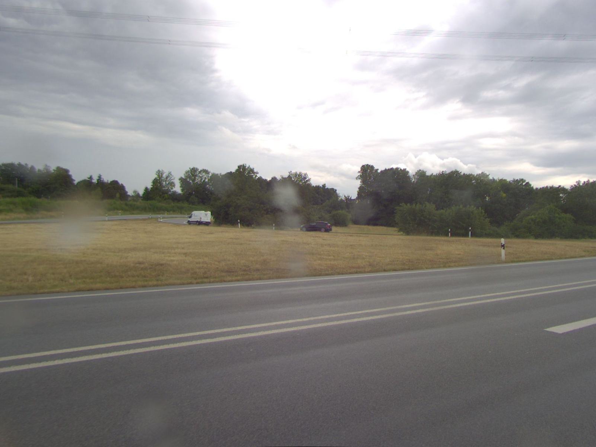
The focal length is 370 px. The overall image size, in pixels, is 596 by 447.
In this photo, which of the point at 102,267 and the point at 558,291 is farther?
the point at 102,267

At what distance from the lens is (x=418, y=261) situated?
558 inches

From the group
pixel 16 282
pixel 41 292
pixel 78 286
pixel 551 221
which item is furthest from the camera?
pixel 551 221

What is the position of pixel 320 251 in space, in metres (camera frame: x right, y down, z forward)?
(1.06, 1.28, 17.42)

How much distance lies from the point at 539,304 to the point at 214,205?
72838 millimetres

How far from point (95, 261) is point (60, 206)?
78125 mm

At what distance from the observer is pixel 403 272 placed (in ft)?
37.7

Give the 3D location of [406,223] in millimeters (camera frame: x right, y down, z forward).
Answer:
(18126, -5, 61089)

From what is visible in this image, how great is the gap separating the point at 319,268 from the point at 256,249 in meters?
6.18

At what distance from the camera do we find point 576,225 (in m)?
61.0

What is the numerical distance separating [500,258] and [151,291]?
1474 cm

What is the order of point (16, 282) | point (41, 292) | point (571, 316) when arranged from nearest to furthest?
1. point (571, 316)
2. point (41, 292)
3. point (16, 282)

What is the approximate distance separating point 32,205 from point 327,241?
69.0 meters

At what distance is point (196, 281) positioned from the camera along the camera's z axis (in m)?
9.15

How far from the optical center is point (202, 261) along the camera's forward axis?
1309 cm

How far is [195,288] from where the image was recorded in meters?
8.32

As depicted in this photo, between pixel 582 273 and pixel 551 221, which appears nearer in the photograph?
pixel 582 273

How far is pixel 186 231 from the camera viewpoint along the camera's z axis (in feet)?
109

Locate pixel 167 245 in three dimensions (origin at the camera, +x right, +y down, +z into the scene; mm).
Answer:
(-6738, 1099, 19040)

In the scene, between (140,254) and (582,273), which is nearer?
(582,273)

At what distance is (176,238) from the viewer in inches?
1003

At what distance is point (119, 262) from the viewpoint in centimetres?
1240

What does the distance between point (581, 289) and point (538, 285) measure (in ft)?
2.84
